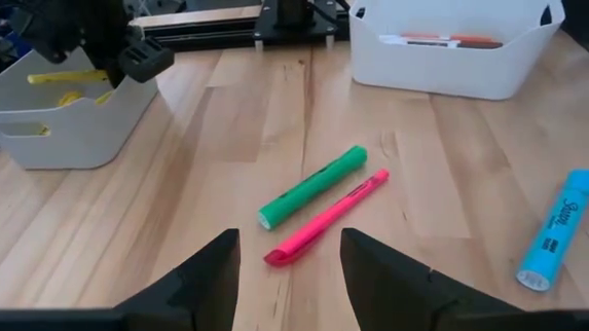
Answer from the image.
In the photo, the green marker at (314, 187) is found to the right of the gripper.
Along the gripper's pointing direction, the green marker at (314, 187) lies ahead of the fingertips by 17.3 cm.
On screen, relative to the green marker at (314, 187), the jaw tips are lower.
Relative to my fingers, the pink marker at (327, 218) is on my right.
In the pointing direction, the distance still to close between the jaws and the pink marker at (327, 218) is 14.7 cm.
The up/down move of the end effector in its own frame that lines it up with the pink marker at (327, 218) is 5.9 cm down.
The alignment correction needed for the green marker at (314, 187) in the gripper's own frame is 3.3 cm right and 4.2 cm down.
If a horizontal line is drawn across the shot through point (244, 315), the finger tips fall above it.
